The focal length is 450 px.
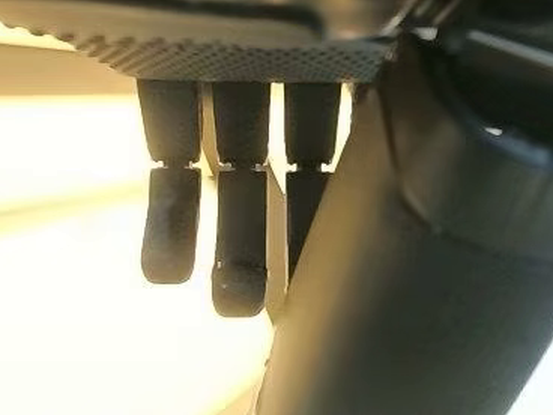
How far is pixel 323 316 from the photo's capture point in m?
0.073

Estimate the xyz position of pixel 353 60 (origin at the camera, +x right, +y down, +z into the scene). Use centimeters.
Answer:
(1.2, -2.2, 6.9)

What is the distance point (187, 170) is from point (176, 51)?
0.209 ft

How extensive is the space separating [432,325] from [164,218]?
87 mm

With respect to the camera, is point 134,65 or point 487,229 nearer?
point 487,229

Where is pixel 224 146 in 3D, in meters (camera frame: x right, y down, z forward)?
(-0.014, -0.017, 0.127)

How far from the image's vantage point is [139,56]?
76 millimetres

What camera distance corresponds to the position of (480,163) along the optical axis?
0.054 m

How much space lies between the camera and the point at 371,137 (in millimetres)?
64

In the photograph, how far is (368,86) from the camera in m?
0.073

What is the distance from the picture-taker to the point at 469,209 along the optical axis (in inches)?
2.22

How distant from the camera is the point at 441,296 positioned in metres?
0.063

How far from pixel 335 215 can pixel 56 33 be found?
49mm

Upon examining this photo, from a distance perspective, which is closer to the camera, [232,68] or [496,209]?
[496,209]

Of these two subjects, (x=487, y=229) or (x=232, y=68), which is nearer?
(x=487, y=229)

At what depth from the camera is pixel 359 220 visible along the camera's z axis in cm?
6.6

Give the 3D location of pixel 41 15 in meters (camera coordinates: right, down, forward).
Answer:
(-0.031, -0.025, 0.062)

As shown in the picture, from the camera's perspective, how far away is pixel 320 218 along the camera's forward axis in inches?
2.95

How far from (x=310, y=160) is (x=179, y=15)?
0.074 metres

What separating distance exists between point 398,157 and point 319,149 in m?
0.066
